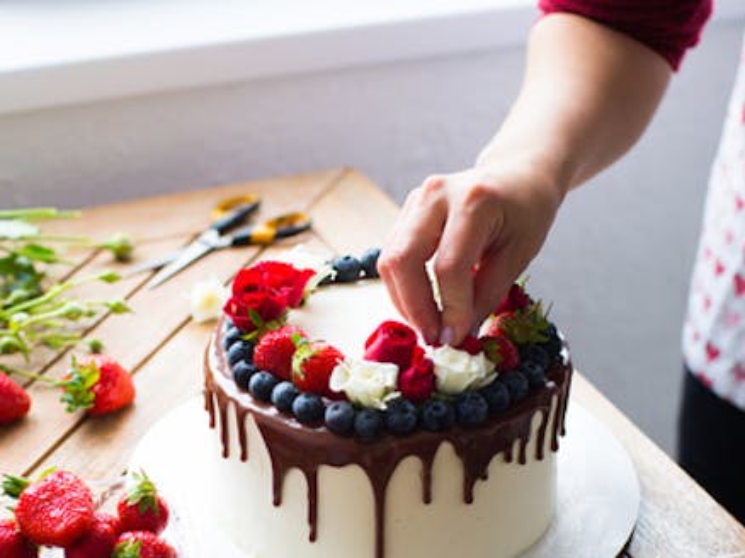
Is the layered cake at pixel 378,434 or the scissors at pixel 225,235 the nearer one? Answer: The layered cake
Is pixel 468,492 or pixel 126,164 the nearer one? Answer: Pixel 468,492
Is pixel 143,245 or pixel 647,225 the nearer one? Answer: Pixel 143,245
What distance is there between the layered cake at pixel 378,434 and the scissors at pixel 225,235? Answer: 0.45m
